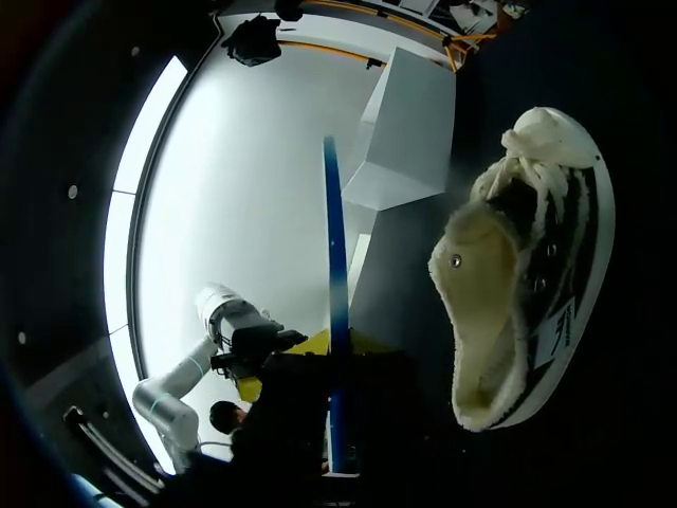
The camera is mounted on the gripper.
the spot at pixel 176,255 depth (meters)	1.47
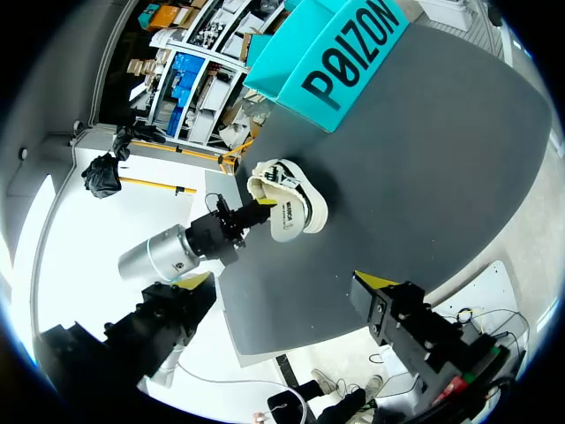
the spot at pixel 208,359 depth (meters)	1.07
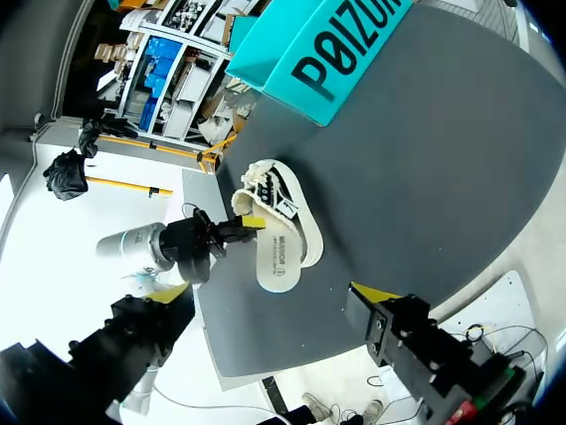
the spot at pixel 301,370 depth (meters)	1.25
